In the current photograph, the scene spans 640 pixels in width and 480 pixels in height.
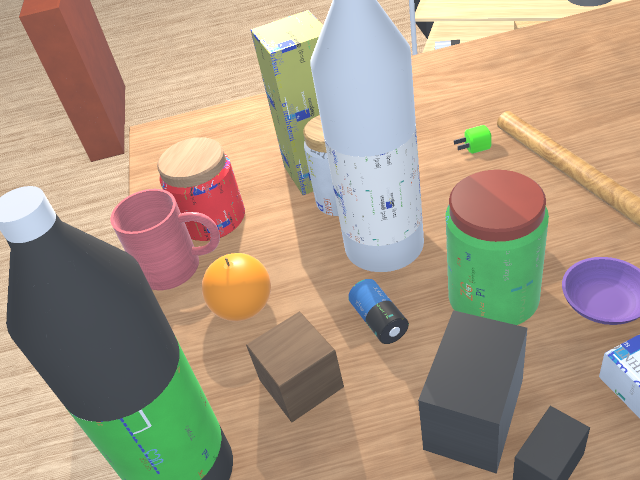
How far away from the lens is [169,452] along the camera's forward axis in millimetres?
488

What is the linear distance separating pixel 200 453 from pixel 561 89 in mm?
674

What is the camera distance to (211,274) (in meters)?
0.663

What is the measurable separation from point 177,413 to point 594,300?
0.403 meters

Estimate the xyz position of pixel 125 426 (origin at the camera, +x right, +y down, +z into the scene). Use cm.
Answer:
(-13.2, 12.6, 45.1)

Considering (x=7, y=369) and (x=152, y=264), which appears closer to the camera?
(x=152, y=264)

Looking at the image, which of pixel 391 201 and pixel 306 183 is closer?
pixel 391 201

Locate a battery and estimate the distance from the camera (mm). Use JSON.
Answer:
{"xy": [378, 311], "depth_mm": 633}

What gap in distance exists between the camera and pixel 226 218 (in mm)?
772

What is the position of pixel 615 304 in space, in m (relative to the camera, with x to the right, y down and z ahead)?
(0.279, 0.061, 0.630)

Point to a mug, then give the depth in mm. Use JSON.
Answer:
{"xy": [163, 241], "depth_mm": 701}

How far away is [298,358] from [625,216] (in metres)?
0.385

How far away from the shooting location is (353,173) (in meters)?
0.624

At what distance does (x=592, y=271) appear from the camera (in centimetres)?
65.3

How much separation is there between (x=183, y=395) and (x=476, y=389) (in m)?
0.219

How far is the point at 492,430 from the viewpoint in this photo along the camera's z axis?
0.493 metres

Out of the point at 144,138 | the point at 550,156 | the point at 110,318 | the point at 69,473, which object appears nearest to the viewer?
the point at 110,318

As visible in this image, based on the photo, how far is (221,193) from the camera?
750 mm

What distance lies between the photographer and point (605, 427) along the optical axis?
1.803 feet
